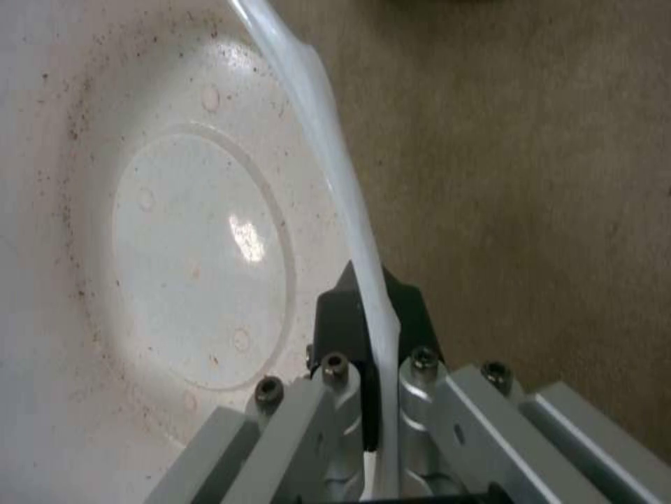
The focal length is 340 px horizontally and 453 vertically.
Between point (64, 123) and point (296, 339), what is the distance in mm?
140

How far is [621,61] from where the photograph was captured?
22.79 inches

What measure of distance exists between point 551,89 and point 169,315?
70.6 centimetres

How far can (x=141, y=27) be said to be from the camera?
6.05 inches

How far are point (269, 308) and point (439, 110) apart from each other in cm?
63.8

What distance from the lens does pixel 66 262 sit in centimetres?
18.6

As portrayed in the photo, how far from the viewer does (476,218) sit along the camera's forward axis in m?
0.70

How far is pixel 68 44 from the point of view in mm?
151

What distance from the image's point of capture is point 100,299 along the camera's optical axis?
0.20 m

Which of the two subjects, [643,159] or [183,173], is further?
[643,159]

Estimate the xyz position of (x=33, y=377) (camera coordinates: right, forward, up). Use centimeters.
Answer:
(-15.7, 17.5, -4.9)

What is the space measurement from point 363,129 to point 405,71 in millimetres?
128

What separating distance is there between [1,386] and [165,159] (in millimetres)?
116

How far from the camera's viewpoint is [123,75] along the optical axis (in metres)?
0.16

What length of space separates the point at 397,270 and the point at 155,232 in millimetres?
646

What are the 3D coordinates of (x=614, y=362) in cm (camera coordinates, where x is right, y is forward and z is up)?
(52.3, 62.8, -15.5)

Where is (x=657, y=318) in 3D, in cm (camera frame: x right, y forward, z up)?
(57.2, 59.5, -9.0)

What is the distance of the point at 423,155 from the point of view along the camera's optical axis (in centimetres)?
72.9

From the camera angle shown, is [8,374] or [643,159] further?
[643,159]

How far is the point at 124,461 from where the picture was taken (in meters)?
0.19

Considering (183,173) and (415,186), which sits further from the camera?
(415,186)
